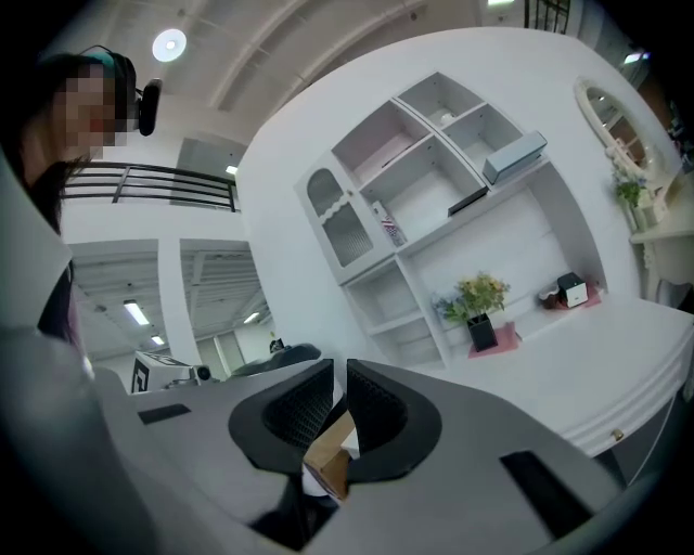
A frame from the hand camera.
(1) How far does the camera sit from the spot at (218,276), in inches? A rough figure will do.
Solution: I'd say 97 inches.
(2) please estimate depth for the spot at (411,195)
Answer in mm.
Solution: About 769 millimeters from the camera.
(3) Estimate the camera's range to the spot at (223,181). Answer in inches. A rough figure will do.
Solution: Close to 83 inches.
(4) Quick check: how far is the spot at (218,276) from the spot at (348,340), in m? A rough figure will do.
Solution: About 2.70 meters.
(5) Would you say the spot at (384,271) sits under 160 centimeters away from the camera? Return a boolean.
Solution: true
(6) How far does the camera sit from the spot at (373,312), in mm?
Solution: Around 824 millimeters.
